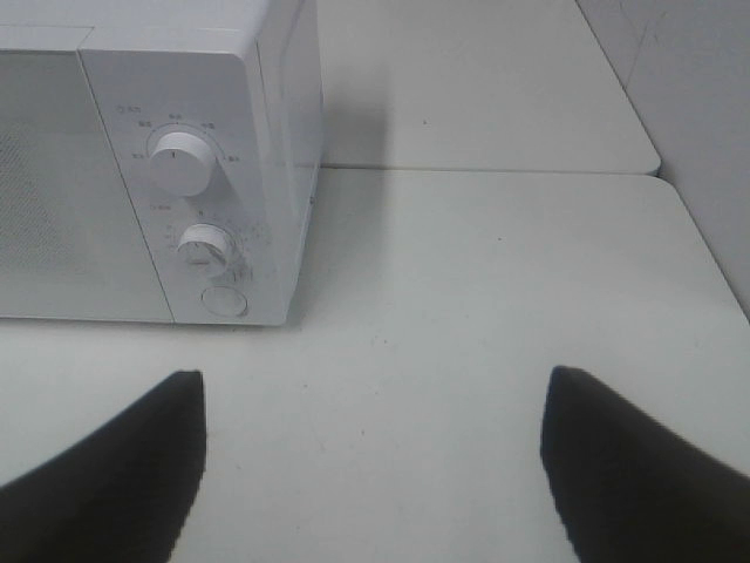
Of the two sideways gaps around the microwave at (162,122), is the gap to the left border the smaller one? Answer: yes
With the camera turning leftward, would whatever is at the centre of the current view leave the shot earlier or later than the dial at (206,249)? Answer: earlier
Relative to the dial, which way, right or left in the camera view, is the gripper's sideways misalignment? Answer: right
